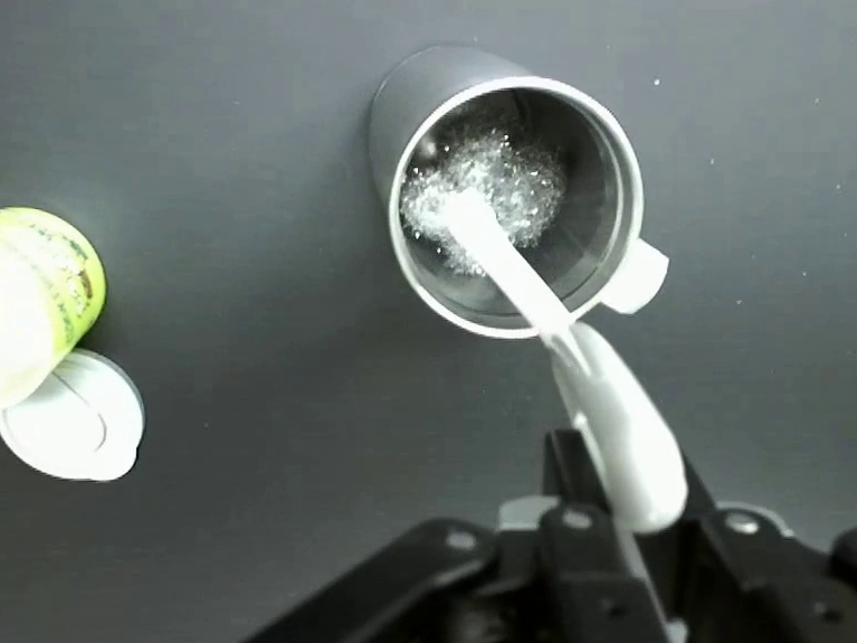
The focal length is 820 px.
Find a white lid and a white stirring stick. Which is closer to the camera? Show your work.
White lid: pixel (82, 423), depth ≈ 50.6 cm
White stirring stick: pixel (631, 428), depth ≈ 15.1 cm
Depths: 15.1 < 50.6
Answer: white stirring stick
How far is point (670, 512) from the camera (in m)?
0.14
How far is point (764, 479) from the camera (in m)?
0.60
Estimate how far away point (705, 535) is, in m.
0.13
